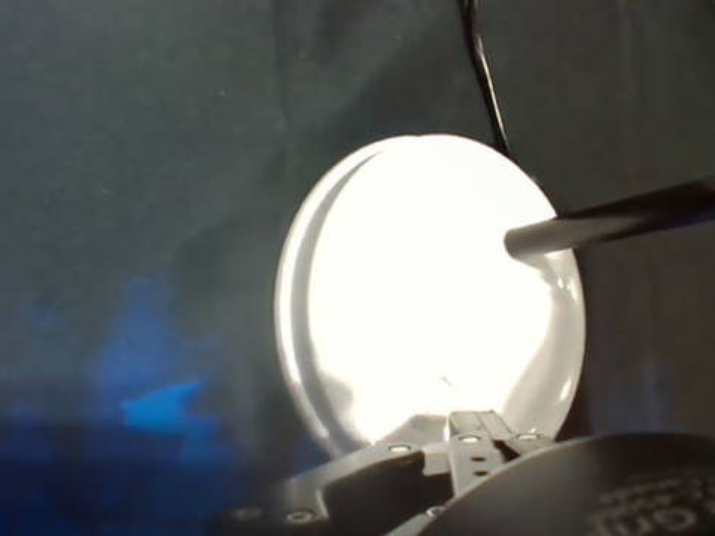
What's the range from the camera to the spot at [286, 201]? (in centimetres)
around 24.3 centimetres
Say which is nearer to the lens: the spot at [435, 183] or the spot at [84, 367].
the spot at [84, 367]
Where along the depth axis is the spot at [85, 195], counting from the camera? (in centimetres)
around 20.4 centimetres
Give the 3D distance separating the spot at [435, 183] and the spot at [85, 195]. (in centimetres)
around 12.3 centimetres
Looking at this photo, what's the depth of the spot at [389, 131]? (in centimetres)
around 27.3 centimetres
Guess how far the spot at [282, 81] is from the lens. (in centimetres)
around 24.6 centimetres
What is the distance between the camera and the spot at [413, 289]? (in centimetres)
around 24.2 centimetres
